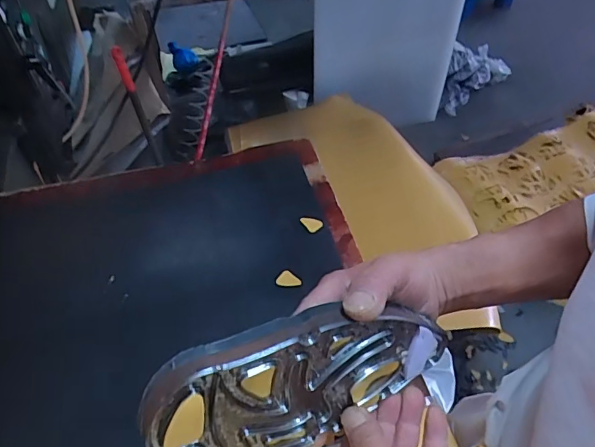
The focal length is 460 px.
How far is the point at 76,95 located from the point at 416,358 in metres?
2.49

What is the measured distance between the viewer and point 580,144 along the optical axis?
1.79m

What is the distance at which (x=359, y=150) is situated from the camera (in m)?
1.63

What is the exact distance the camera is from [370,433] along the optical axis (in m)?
0.32

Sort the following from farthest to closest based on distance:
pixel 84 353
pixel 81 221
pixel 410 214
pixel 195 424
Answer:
1. pixel 410 214
2. pixel 81 221
3. pixel 84 353
4. pixel 195 424

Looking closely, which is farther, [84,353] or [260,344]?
[84,353]

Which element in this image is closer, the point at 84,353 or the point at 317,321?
the point at 317,321

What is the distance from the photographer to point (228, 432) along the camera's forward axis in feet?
0.96

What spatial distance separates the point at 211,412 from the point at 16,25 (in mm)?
912

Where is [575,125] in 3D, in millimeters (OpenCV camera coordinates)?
(1141, -401, 1864)

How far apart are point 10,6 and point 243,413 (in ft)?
2.98

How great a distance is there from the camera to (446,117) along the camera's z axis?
212.6 cm

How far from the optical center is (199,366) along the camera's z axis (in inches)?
10.17

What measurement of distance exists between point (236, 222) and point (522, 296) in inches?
15.41

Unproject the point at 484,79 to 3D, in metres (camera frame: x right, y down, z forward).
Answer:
(0.916, -0.701, 2.233)

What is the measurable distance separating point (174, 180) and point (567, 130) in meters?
1.74

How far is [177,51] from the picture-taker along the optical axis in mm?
2444

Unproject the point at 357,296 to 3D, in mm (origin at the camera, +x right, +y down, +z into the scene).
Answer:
(39, 47, 298)

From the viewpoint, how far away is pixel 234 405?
285 mm

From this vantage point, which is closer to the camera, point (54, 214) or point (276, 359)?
point (276, 359)

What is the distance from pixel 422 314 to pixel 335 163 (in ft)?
4.16

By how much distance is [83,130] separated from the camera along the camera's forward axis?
211.2 centimetres

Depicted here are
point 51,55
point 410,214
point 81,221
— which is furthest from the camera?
point 51,55
